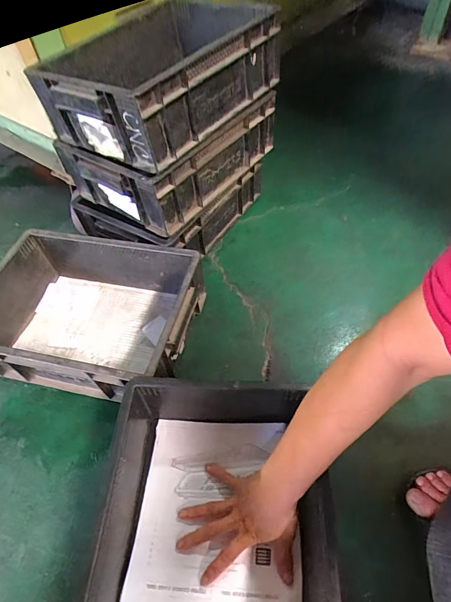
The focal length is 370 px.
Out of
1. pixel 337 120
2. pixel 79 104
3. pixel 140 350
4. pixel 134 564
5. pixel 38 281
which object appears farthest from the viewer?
pixel 337 120

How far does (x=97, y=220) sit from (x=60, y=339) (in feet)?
0.754

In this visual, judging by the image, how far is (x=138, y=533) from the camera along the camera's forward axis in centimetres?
45.8

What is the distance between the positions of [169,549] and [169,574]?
26mm

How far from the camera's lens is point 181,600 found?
413 mm

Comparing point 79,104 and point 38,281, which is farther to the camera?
point 38,281

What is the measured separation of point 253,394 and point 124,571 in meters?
0.260

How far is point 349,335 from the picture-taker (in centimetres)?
62.3

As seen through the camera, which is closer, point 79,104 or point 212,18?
point 79,104

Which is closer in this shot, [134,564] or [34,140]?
[134,564]

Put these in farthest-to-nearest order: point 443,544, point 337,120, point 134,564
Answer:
point 337,120, point 134,564, point 443,544

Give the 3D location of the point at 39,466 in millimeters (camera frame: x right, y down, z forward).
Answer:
(-275, 246, 542)

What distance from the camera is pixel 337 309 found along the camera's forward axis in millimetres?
671

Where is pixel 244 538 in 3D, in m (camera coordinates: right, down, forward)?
(0.023, 0.283, 0.424)

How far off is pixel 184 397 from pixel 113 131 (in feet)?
1.275

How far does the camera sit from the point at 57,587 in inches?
17.40

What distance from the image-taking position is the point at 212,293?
694 mm

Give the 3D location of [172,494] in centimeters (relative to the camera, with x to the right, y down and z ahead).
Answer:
(-7.1, 26.2, 48.7)

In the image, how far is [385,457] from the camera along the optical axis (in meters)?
0.511

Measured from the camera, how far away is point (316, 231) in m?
0.800

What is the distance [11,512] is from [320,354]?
19.96 inches

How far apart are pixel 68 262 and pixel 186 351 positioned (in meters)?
0.305

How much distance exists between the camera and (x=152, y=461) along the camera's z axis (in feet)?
1.692
